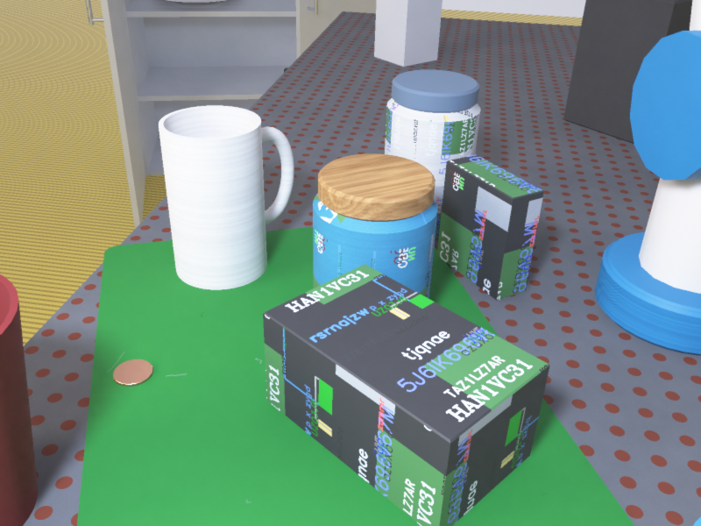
* **the spot at pixel (679,262) camera depth:** 44.3 centimetres
* **depth reading for the spot at pixel (646,266):** 46.8 centimetres
* **depth of the coin at (133,373):** 41.3 centimetres
* **the mug at (220,193) distance to camera:** 45.9 centimetres
* **the box at (488,225) camera distance:** 48.0 centimetres
* **dist the jar at (375,219) to the coin at (133,373):** 17.0 centimetres
* **the jar at (375,219) depth (from camera):** 40.2 centimetres
